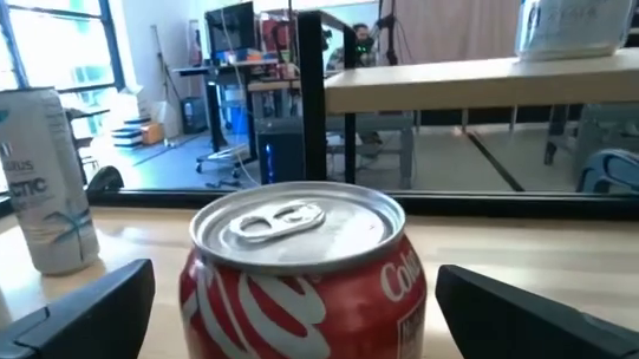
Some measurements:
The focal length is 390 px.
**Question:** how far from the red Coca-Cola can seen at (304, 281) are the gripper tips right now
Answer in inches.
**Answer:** 1.4

